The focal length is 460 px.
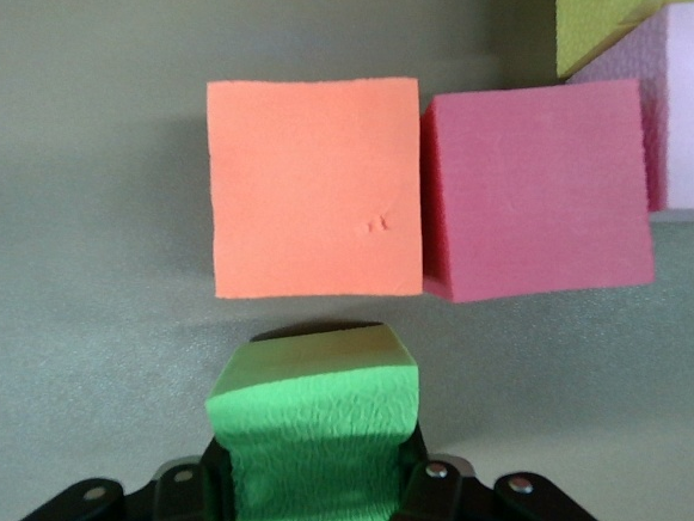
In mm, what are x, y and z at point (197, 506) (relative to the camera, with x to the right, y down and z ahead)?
(-33, 54, 101)

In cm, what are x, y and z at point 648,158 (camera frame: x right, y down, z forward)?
(9.1, -3.1, 13.7)

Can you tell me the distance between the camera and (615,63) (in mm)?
153

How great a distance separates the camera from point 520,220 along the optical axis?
0.129 meters

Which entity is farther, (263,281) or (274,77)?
(274,77)

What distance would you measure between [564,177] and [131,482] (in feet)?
0.647

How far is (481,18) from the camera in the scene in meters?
0.189

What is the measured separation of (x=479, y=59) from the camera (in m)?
0.189

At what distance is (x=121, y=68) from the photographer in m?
0.187

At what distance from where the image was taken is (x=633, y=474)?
0.626ft

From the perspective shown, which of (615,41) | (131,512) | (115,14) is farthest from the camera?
(115,14)

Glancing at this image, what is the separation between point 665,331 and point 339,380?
0.500 ft

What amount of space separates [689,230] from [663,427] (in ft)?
0.275

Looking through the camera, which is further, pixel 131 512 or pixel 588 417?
pixel 588 417

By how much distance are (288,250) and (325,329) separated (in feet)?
0.227

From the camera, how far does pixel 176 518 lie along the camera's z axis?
0.309ft

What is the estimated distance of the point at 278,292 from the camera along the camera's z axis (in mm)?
128

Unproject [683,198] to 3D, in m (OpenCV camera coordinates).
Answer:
(0.097, -0.018, 0.130)

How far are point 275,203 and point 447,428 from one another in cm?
12.2

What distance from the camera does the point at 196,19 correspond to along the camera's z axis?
188 millimetres

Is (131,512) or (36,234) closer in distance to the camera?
(131,512)

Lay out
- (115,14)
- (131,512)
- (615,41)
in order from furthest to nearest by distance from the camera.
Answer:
(115,14), (615,41), (131,512)

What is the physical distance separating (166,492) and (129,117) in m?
0.145
